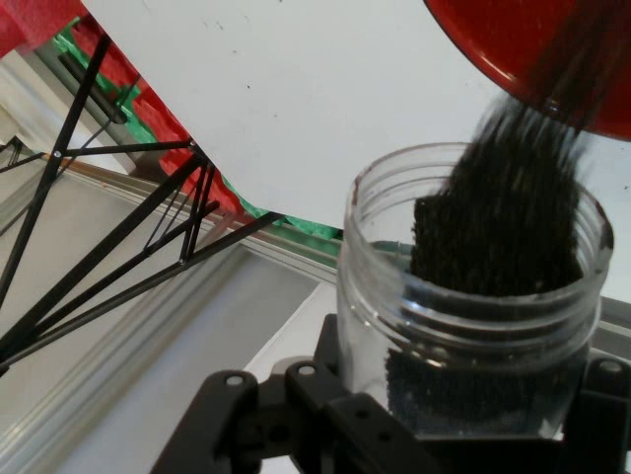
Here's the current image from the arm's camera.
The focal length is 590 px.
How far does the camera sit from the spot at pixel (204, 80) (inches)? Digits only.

23.8

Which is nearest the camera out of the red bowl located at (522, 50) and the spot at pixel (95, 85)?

red bowl located at (522, 50)

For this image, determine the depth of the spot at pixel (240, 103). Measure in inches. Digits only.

23.0

